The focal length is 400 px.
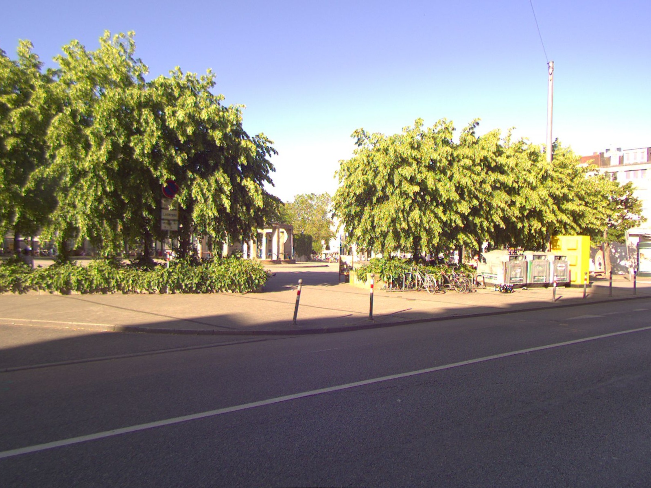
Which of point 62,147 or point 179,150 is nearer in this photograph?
point 62,147

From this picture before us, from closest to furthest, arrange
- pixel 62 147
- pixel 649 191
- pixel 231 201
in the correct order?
pixel 62 147, pixel 231 201, pixel 649 191

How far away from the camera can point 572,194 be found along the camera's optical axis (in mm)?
20848

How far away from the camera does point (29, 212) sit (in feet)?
37.9

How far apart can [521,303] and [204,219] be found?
1048 centimetres

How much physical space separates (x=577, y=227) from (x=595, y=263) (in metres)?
13.4

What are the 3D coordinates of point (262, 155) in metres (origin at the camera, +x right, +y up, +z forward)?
(-2.38, 3.16, 14.95)

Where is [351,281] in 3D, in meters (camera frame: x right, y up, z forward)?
(1.12, -1.58, 17.41)

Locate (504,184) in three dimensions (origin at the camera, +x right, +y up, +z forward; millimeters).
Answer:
(8253, 2647, 18739)

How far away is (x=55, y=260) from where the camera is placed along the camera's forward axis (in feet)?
43.4

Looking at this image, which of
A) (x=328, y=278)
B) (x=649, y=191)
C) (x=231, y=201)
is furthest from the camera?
(x=649, y=191)

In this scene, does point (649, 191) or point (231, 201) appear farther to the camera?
point (649, 191)

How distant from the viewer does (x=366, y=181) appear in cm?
1625

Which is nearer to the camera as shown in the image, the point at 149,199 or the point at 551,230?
the point at 149,199

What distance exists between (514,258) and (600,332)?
9.96 metres

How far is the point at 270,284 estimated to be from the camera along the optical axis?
1572 centimetres

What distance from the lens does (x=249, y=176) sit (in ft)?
47.0

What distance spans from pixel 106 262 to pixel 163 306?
4469 mm

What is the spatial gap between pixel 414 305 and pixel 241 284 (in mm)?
6027

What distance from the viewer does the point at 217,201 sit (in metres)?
13.9

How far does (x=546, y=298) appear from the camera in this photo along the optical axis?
13863 mm

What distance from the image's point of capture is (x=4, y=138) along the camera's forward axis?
11.3 metres

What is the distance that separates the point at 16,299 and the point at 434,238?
13.7m
